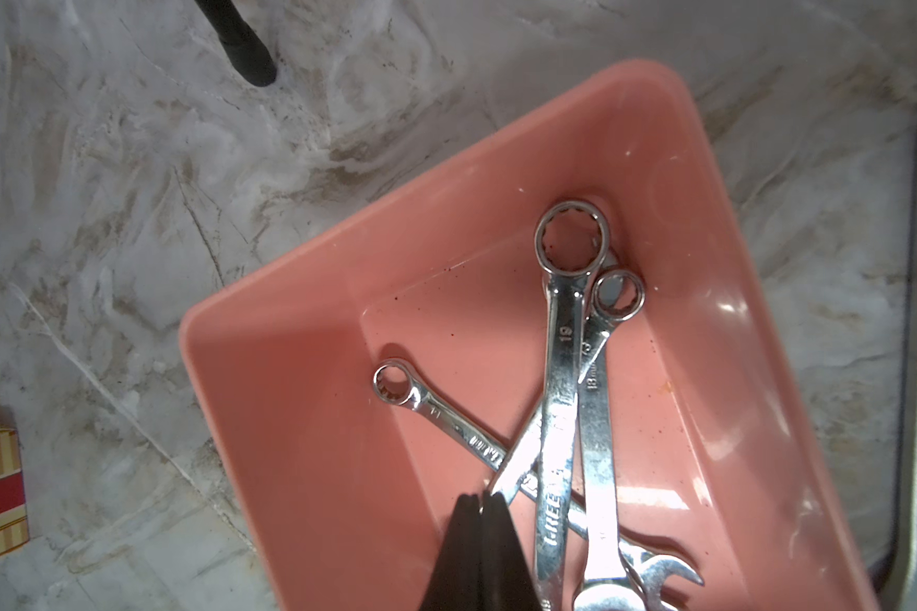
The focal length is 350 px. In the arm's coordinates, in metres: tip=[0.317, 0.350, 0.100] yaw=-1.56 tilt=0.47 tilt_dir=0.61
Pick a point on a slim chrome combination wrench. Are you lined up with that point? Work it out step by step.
Slim chrome combination wrench: pixel (568, 283)
Spot straight below the gripper: (526, 417)
Gap right in the image ≈ 0.018 m
Gap up in the image ≈ 0.057 m
Image right, in the arm's axes = (cos(yaw), sin(yaw)) = (cos(-1.56), sin(-1.56)) = (0.011, -1.000)
Image up, in the arm's axes = (-sin(yaw), cos(yaw)) = (1.000, 0.011)
Move = gap right · image right + gap up · image up = 0.018 · (0.011, -1.000) + 0.057 · (1.000, 0.011) = (0.057, -0.017) m
Goal = tip + move = (0.317, 0.350) + (0.057, -0.017) = (0.374, 0.333) m
Length of the move = √(0.057² + (-0.017)²) = 0.059 m
Lined up (within 0.02 m)? 0.059 ≥ 0.02, so no
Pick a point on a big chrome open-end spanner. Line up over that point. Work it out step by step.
Big chrome open-end spanner: pixel (606, 316)
Spot straight below the gripper: (526, 417)
Gap right in the image ≈ 0.033 m
Gap up in the image ≈ 0.045 m
Image right, in the arm's axes = (cos(yaw), sin(yaw)) = (cos(-1.56), sin(-1.56)) = (0.011, -1.000)
Image up, in the arm's axes = (-sin(yaw), cos(yaw)) = (1.000, 0.011)
Move = gap right · image right + gap up · image up = 0.033 · (0.011, -1.000) + 0.045 · (1.000, 0.011) = (0.045, -0.033) m
Goal = tip + move = (0.317, 0.350) + (0.045, -0.033) = (0.362, 0.317) m
Length of the move = √(0.045² + (-0.033)²) = 0.056 m
Lined up before the move (within 0.02 m)? 0.056 ≥ 0.02, so no
